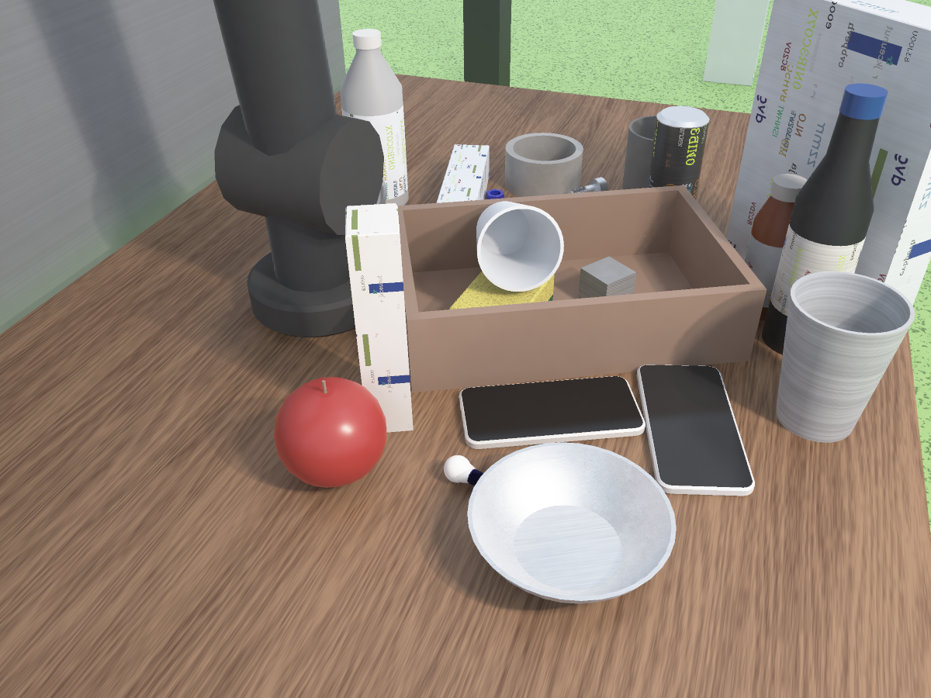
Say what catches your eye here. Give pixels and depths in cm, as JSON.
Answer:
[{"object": "box", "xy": [380, 309], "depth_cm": 58.6}, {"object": "phone", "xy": [693, 431], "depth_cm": 64.3}]

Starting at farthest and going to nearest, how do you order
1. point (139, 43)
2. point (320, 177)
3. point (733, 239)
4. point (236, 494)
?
point (139, 43)
point (733, 239)
point (320, 177)
point (236, 494)

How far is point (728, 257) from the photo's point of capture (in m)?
0.726

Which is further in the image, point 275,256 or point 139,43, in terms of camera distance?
point 139,43

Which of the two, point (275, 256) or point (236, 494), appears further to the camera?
point (275, 256)

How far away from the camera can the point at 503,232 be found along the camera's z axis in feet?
2.623

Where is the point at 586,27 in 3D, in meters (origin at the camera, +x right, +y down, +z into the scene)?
(0.546, -1.447, 3.693)

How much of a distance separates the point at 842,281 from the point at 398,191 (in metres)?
0.510

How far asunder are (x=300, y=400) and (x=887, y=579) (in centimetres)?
41.2

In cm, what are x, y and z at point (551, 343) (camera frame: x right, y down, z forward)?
(7.2, -0.4, 68.7)

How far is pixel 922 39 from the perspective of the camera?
61.3cm

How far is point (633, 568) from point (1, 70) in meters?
0.722

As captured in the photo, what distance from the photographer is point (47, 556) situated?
1.846 feet

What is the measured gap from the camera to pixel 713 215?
946 mm

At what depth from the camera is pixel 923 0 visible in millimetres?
3989

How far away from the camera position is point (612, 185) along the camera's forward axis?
39.85 inches

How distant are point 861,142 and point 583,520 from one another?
35.5 cm

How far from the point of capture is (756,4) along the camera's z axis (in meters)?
2.889
